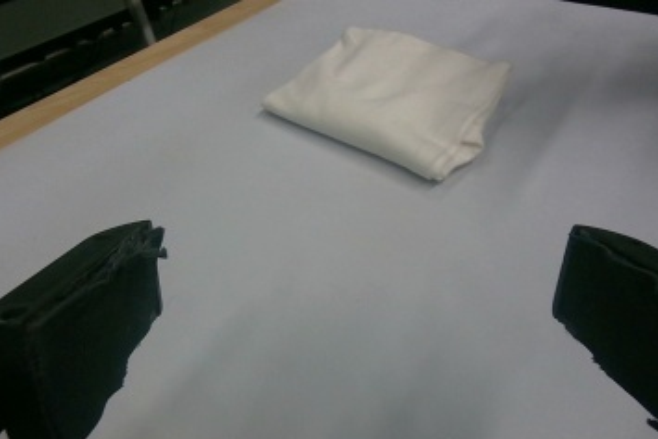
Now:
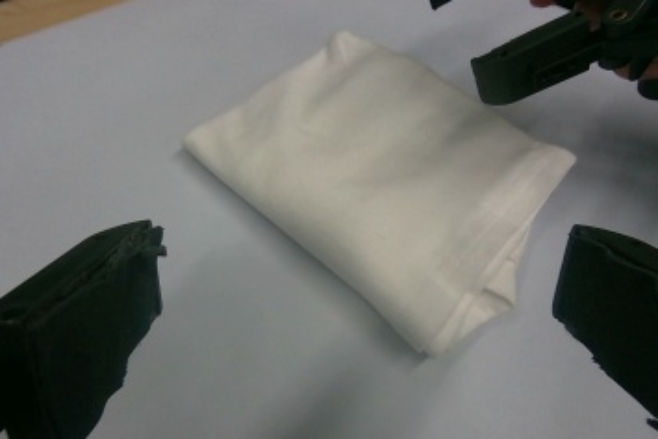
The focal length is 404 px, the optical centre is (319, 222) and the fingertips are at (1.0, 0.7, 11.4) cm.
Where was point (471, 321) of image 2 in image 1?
[458, 160]
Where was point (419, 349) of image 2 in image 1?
[427, 173]
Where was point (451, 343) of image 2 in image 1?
[446, 168]
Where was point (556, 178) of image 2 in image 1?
[500, 77]
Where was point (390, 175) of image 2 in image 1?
[396, 93]
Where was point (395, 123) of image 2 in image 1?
[394, 67]
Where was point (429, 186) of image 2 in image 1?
[421, 94]
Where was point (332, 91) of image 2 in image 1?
[350, 59]
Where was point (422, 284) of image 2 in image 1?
[424, 142]
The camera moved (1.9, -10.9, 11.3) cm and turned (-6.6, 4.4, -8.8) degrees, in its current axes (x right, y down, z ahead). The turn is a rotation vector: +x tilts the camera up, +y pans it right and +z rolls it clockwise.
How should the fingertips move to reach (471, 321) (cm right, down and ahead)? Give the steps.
In image 1: (458, 160)
Lens distortion: small
Without the rotation = (458, 160) rotated by (6.6, -4.4, 8.8) degrees = (438, 133)
Disparity in y = 133 - 321 = -188 px
Pixels from centre = 133 - 222 = -89 px
Depth = (focal length * move down - pixels from centre * move ahead) / disparity = (404 * (-10.9) - (-89) * 11.3) / (-188) = (-4403.6 - (-1005.7)) / (-188) = -3397.9 / (-188) = 18.1 cm
Right of the camera = (x - centre x) * depth / focal length = (471 - 319) * 18.1 / 404 = 6.8 cm
Down from the camera = (y - centre y) * depth / focal length = (321 - 222) * 18.1 / 404 = 4.4 cm
From the fingertips = (right, down, depth) - fingertips = (6.8, 4.4, 18.1) - (1.0, 0.7, 11.4) = (5.8, 3.7, 6.7) cm
Is that point where the fingertips would close? no
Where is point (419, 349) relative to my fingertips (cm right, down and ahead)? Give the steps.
In image 1: (427, 173)
Lens distortion: small
Without the rotation = (427, 173) rotated by (6.6, -4.4, 8.8) degrees = (406, 141)
Disparity in y = 141 - 349 = -208 px
Pixels from centre = 141 - 222 = -81 px
Depth = (focal length * move down - pixels from centre * move ahead) / disparity = (404 * (-10.9) - (-81) * 11.3) / (-208) = (-4403.6 - (-915.3)) / (-208) = -3488.3 / (-208) = 16.8 cm
Right of the camera = (x - centre x) * depth / focal length = (419 - 319) * 16.8 / 404 = 4.2 cm
Down from the camera = (y - centre y) * depth / focal length = (349 - 222) * 16.8 / 404 = 5.3 cm
From the fingertips = (right, down, depth) - fingertips = (4.2, 5.3, 16.8) - (1.0, 0.7, 11.4) = (3.2, 4.6, 5.4) cm
Is that point where the fingertips would close? no
